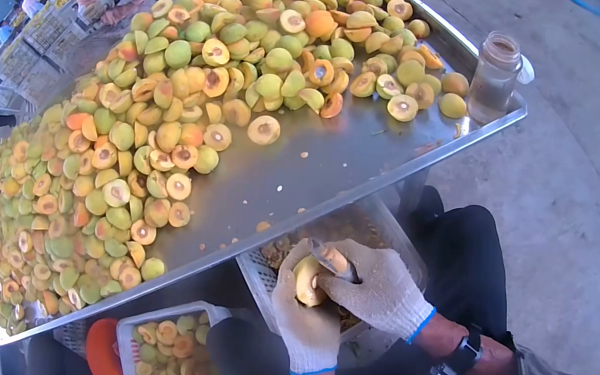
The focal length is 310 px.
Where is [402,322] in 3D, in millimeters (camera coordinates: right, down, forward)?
(117, 149, 307)

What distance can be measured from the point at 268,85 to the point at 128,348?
81.0 centimetres

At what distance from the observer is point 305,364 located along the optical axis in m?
0.325

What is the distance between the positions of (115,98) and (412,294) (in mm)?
699

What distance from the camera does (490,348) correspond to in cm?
28.9

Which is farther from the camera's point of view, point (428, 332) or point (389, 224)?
point (389, 224)

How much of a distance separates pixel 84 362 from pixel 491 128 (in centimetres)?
154.8

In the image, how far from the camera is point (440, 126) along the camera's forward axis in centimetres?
59.1

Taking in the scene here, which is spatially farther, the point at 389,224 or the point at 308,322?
the point at 389,224

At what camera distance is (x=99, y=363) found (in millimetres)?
771

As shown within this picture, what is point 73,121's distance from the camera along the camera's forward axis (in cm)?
58.4

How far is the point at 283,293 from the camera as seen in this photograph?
1.130ft

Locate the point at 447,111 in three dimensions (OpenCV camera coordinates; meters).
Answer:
(0.314, -0.166, 0.589)

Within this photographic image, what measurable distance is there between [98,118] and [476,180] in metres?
1.139

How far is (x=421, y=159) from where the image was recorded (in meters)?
0.507

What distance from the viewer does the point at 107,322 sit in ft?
2.739

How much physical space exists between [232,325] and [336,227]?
0.489 meters

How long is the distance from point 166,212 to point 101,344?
64.8 centimetres

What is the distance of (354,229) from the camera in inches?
35.38

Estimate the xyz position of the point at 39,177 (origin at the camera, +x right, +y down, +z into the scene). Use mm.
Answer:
(-701, -41, 611)
